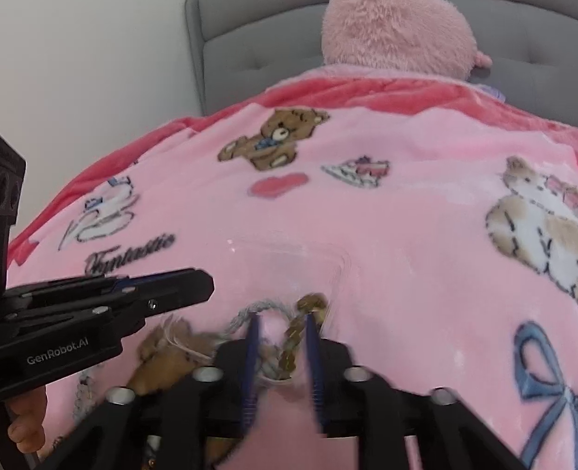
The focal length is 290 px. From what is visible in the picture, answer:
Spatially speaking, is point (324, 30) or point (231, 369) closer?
point (231, 369)

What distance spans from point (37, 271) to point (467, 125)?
2.649 feet

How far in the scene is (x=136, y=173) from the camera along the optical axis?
0.572m

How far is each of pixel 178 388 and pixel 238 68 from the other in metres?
1.101

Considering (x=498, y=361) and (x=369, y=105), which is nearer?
(x=498, y=361)

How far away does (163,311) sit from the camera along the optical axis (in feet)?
0.413

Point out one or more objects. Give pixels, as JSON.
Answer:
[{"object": "grey bead bracelet", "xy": [252, 312]}]

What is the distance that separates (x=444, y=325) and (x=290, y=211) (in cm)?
21.5

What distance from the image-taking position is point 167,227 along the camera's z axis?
1.219 ft

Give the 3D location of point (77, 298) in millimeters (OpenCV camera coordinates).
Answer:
(-126, 36, 133)

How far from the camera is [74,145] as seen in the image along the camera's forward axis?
72.9 centimetres

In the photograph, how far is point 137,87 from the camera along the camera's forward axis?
0.873m

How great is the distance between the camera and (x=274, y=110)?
22.92 inches

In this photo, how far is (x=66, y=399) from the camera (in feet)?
0.596

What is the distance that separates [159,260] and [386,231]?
26.2 centimetres

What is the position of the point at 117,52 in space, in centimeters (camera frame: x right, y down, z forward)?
(-62.0, -68.8, 75.7)

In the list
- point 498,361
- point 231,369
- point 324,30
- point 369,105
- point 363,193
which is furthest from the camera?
point 324,30

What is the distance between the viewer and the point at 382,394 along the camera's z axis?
0.067 meters
